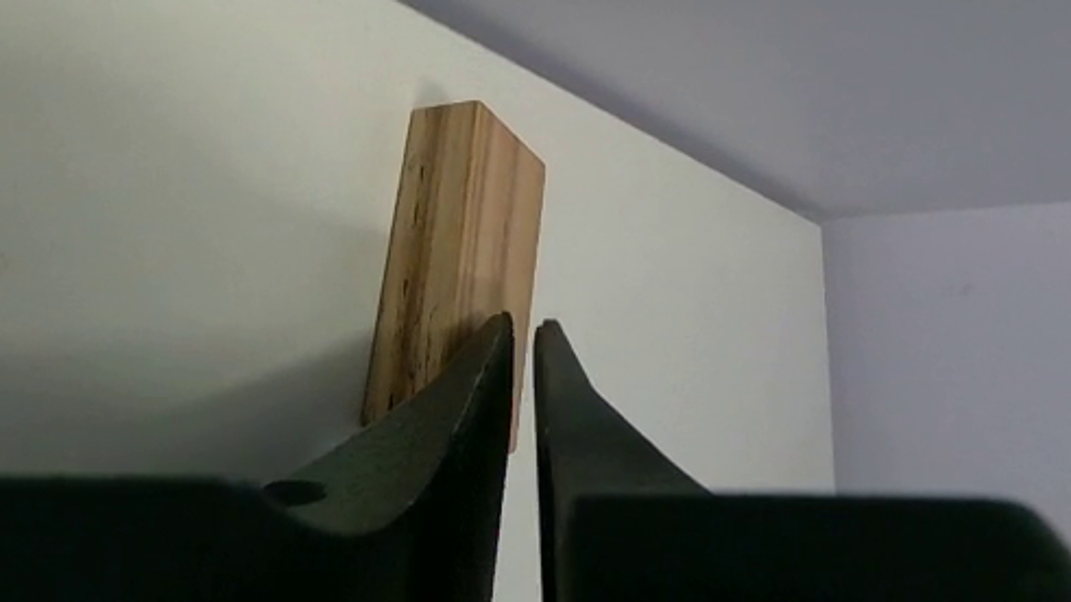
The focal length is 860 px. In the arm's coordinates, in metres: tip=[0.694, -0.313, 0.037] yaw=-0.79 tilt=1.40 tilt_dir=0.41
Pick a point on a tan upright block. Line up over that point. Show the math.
Tan upright block: pixel (459, 256)
Going straight down, the gripper lands at: (421, 335)
Error right in the image ≈ -0.013 m, ignoring height (the point only appears right of the landing spot because of the viewpoint)
Error up in the image ≈ 0.011 m
Image right, in the arm's axes = (cos(yaw), sin(yaw)) = (cos(-0.79), sin(-0.79)) = (0.704, -0.710)
Image up, in the arm's axes = (-sin(yaw), cos(yaw)) = (0.710, 0.704)
Move = error right × image right + error up × image up = -0.013 × (0.704, -0.710) + 0.011 × (0.710, 0.704) = (-0.001, 0.017) m
Target = tip + move = (0.694, -0.313) + (-0.001, 0.017) = (0.693, -0.296) m
Distance to move = √((-0.001)² + 0.017²) = 0.017 m
Lined up before moving (within 0.02 m)? 0.017 < 0.02, so yes
